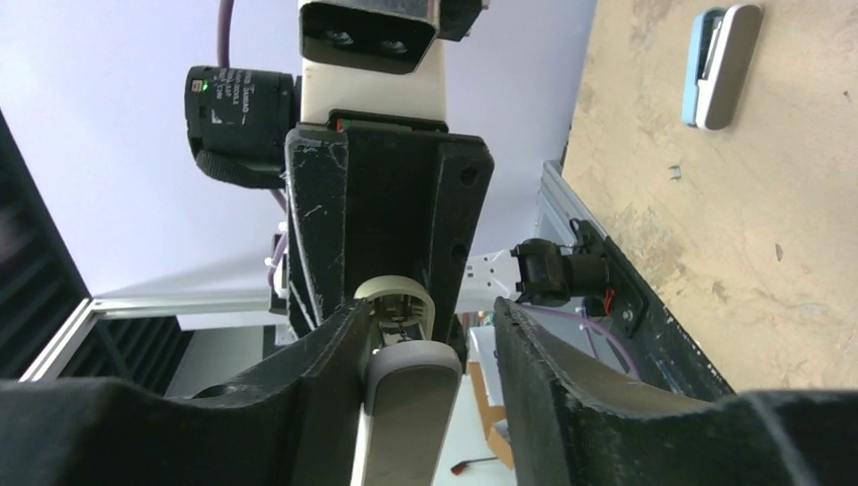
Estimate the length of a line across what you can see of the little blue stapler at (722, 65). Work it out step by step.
True size ≈ 4.9 cm
Opposite edges: (689, 60), (746, 70)
Size in the image = √((746 - 689)² + (70 - 60)²) = 58 px
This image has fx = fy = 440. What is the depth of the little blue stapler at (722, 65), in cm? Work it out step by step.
Depth = focal length × true size / size in the image = 440 × 4.9 / 58 = 37.2 cm
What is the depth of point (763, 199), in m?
0.374
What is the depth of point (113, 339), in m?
2.725
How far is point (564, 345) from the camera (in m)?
0.097
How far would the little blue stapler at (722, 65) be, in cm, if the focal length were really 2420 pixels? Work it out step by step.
Depth = focal length × true size / size in the image = 2420 × 4.9 / 58 = 204.4 cm
